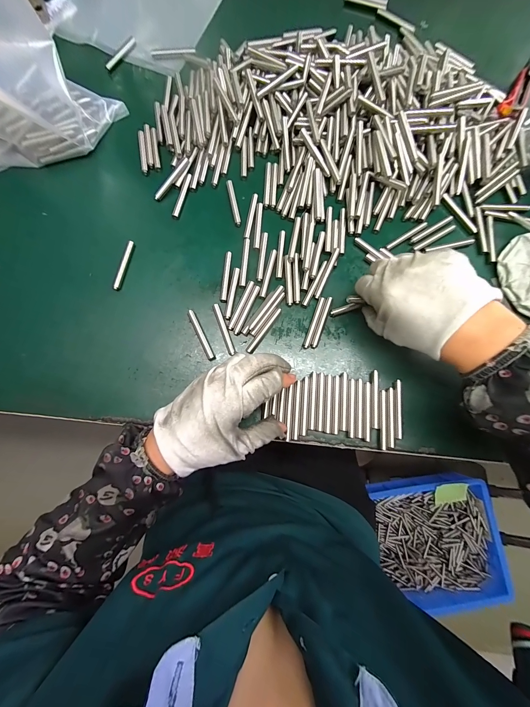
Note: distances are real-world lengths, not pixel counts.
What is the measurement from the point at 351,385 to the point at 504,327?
13.0cm

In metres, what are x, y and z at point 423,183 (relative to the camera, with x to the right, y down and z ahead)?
(0.186, -0.199, 0.320)

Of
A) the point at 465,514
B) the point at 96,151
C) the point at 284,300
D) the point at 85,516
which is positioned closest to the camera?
the point at 85,516

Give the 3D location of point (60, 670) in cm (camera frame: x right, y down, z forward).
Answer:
(-11.8, 18.2, 15.8)

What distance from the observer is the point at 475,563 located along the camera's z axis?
79.7 cm

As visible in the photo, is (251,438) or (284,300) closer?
(251,438)

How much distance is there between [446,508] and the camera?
2.683 ft

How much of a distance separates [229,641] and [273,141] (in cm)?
46.1

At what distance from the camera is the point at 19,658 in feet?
0.549

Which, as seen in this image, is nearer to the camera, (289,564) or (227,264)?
(289,564)

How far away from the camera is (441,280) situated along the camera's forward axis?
216 millimetres

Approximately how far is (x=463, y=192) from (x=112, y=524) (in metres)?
0.504

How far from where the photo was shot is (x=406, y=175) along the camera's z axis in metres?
0.319

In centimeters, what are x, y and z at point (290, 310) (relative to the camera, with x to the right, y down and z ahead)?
(2.8, -4.7, 30.2)

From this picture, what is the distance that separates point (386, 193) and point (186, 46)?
34.9 cm

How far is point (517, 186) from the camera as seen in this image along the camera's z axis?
327 millimetres

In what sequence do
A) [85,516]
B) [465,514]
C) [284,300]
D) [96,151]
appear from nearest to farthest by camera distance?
[85,516], [284,300], [96,151], [465,514]

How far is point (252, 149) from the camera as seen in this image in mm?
338

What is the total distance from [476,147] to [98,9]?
552 mm

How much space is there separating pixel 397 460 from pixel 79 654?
945mm

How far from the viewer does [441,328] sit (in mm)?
210

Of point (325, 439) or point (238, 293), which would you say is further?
point (238, 293)

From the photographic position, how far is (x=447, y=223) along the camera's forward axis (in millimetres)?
317
